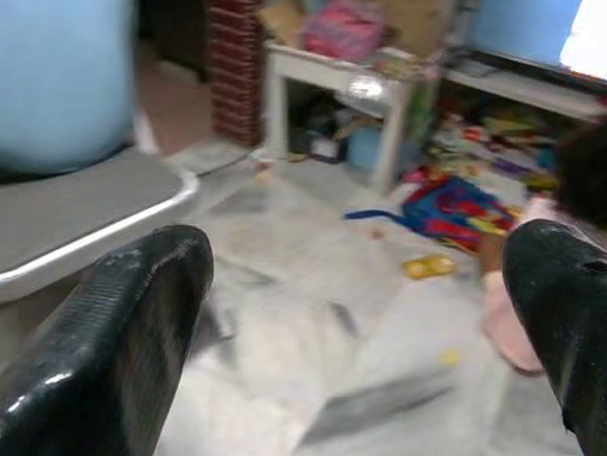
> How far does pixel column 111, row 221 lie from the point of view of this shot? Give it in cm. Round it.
76 cm
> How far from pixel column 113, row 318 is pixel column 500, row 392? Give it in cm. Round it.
111 cm
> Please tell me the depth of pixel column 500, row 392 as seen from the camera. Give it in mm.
1019 mm
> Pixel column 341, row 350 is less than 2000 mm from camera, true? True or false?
true
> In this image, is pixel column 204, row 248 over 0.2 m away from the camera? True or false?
false
